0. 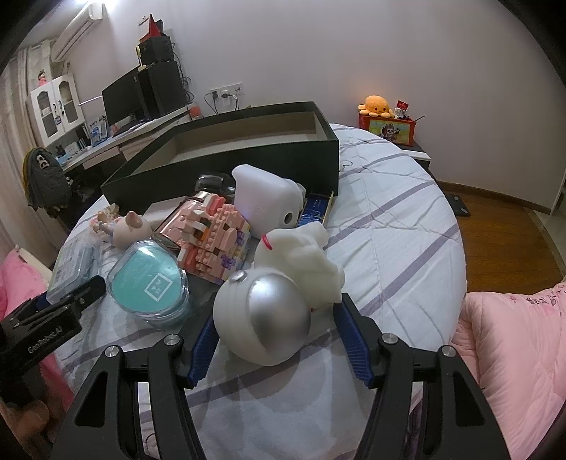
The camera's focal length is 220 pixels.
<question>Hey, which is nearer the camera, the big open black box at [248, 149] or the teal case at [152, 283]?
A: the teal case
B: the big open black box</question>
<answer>A</answer>
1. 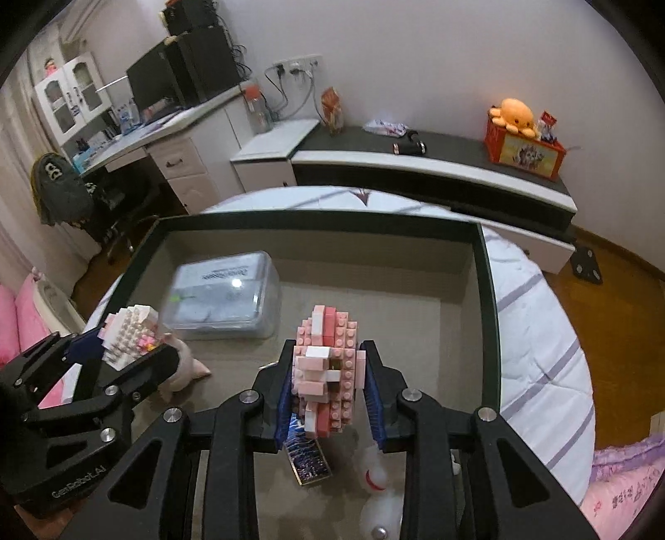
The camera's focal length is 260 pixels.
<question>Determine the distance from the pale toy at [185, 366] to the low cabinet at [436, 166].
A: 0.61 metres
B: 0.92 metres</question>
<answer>B</answer>
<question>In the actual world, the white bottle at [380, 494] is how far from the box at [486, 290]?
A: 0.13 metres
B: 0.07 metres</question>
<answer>A</answer>
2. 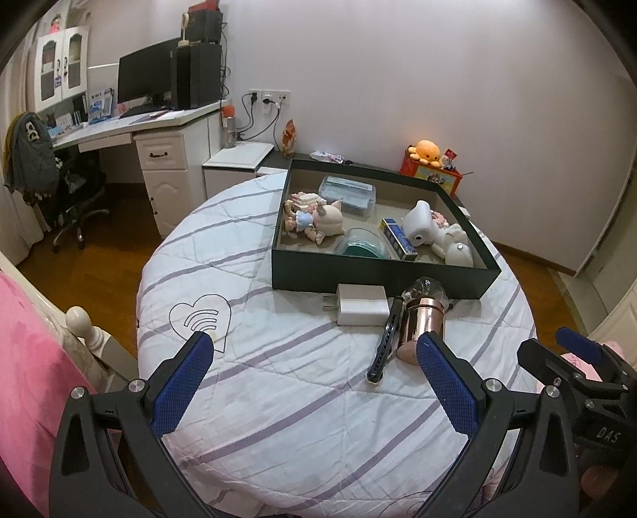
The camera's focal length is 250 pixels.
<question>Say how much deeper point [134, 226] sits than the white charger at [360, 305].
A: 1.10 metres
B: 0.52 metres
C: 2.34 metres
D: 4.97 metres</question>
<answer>A</answer>
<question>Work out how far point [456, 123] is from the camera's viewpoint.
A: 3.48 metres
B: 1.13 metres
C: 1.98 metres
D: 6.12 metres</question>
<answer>B</answer>
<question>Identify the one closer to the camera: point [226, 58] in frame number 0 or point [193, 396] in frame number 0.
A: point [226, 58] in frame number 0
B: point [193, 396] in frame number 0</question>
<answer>B</answer>
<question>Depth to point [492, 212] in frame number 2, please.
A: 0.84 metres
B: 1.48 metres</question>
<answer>B</answer>
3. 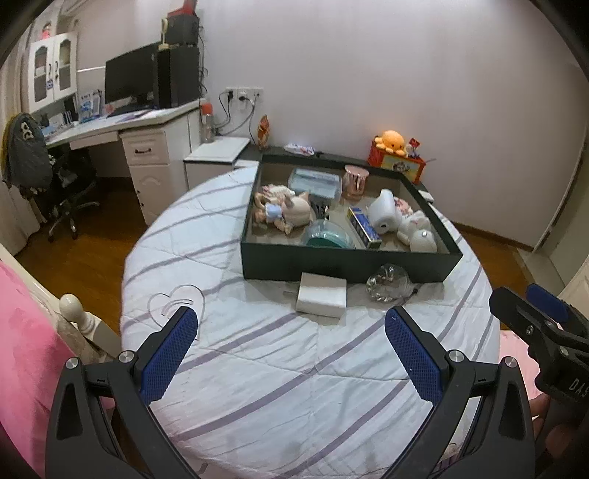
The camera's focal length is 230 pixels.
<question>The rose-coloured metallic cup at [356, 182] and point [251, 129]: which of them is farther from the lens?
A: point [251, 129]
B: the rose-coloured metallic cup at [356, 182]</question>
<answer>A</answer>
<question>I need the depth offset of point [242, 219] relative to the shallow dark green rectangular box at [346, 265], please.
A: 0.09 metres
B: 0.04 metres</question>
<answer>A</answer>
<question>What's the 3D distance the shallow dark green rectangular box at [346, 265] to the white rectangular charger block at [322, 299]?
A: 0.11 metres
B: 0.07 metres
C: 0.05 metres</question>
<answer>C</answer>
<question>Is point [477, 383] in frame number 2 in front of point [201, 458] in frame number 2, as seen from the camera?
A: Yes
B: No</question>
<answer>A</answer>
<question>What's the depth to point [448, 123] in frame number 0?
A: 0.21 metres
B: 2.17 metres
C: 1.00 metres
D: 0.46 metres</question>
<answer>C</answer>
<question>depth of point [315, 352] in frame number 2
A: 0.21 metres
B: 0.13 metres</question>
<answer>A</answer>
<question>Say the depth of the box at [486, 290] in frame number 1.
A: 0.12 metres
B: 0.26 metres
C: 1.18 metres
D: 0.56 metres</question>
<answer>A</answer>
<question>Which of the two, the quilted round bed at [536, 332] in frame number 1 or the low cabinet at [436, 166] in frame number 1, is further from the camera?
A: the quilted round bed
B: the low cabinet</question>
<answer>B</answer>
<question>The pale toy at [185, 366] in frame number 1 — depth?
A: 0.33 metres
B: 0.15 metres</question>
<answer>B</answer>
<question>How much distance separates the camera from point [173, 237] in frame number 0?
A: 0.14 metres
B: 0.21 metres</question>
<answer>A</answer>
